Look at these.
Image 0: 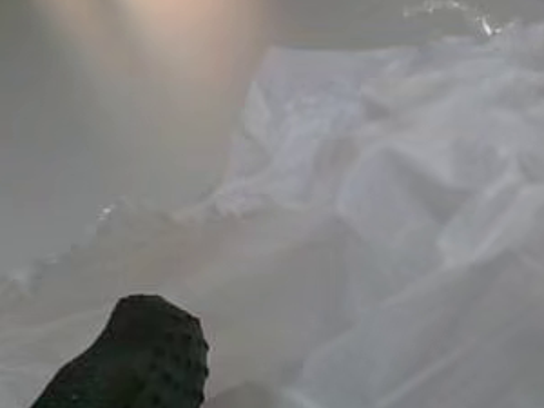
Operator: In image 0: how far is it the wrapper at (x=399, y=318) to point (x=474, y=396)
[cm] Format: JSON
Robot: {"result_cm": 1.3}
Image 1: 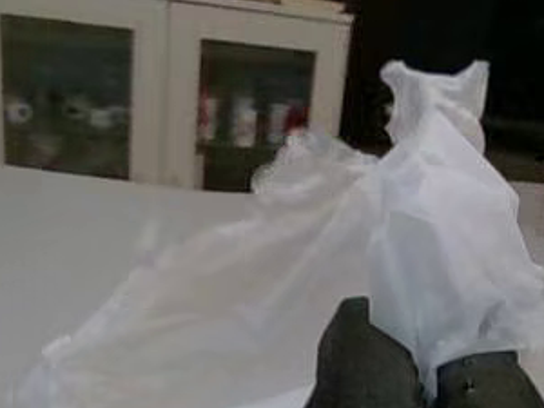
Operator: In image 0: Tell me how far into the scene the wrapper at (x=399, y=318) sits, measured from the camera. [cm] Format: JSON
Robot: {"result_cm": 8.9}
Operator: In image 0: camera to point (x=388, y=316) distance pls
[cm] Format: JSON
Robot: {"result_cm": 9.0}
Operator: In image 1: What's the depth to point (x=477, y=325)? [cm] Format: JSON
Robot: {"result_cm": 8.0}
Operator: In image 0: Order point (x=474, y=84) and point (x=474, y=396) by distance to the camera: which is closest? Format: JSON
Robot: {"result": "point (x=474, y=396)"}
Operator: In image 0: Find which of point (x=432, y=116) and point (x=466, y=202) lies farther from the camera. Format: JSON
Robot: {"result": "point (x=432, y=116)"}
